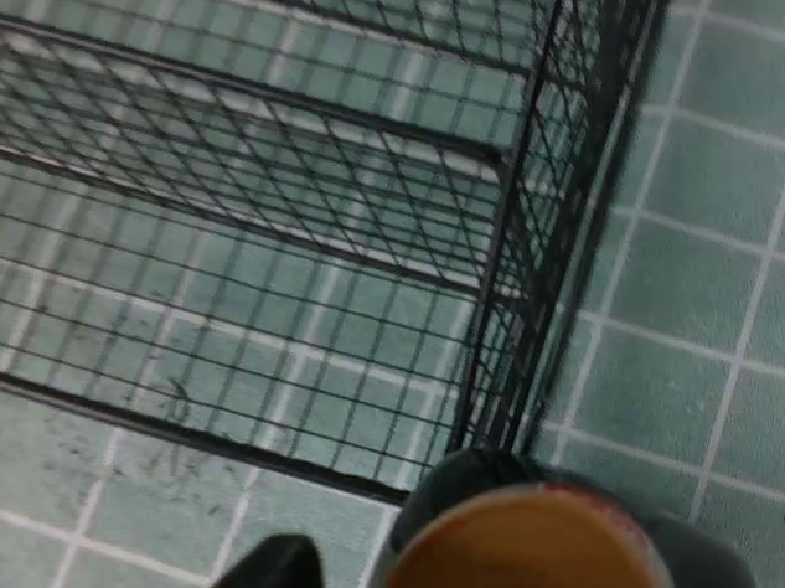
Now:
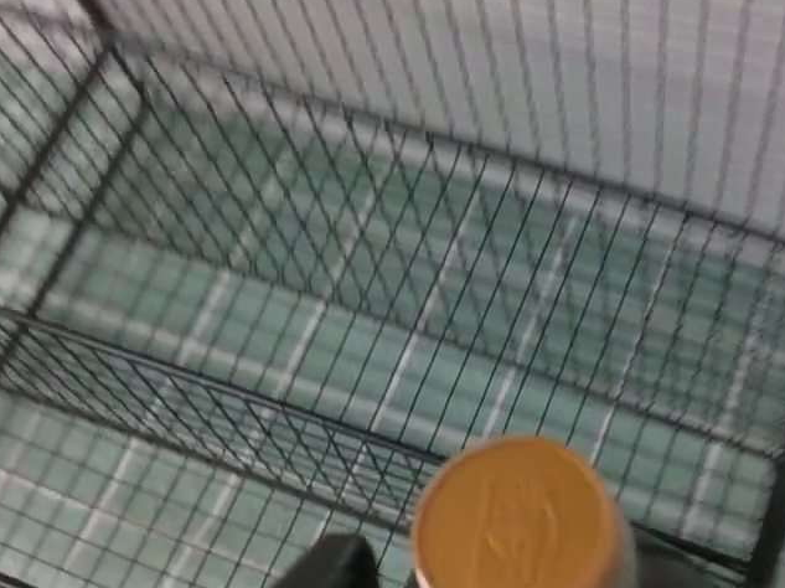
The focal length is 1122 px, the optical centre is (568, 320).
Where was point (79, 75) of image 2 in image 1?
out of view
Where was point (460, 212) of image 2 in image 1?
out of view
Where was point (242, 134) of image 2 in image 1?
out of view
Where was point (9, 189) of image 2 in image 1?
out of view
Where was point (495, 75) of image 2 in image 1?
out of view
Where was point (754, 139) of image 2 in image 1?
out of view
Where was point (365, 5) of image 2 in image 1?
out of view
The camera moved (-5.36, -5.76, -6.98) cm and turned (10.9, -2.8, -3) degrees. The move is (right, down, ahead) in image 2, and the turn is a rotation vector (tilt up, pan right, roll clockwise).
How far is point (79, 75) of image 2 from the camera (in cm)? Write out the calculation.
Match in image 1: out of view, so can't triangulate
Estimated depth ~ 61.7 cm
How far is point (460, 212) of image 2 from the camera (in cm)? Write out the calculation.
Match in image 1: out of view, so can't triangulate
Estimated depth ~ 57.0 cm
